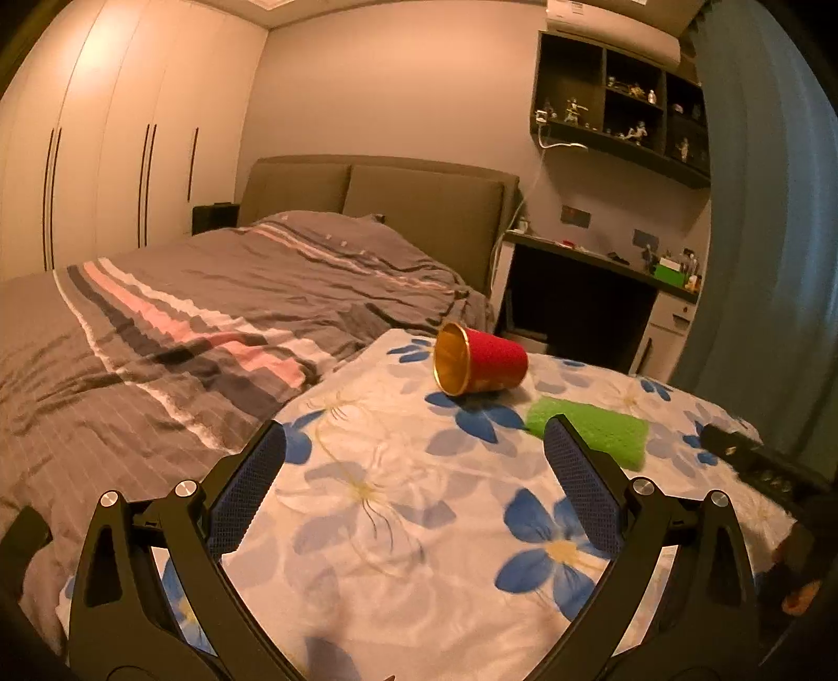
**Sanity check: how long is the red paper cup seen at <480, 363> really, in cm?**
close to 10.1 cm

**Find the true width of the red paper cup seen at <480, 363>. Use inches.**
Maybe 2.5 in.

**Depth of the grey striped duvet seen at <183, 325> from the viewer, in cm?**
Its depth is about 58.8 cm.

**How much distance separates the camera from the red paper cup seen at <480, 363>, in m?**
Roughly 0.291 m from the viewpoint.

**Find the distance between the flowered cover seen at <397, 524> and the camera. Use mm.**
170 mm from the camera.

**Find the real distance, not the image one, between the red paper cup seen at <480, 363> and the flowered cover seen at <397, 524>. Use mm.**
I get 166 mm.

